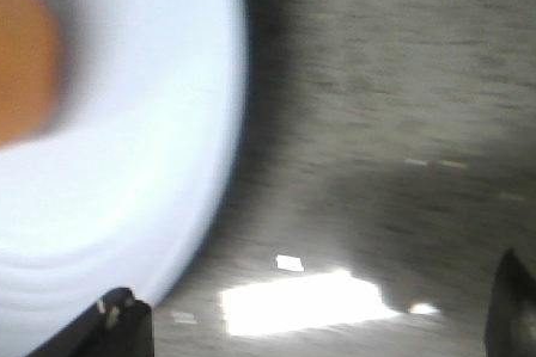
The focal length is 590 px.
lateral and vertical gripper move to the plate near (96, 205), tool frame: Left: 0.085 m and down: 0.025 m.
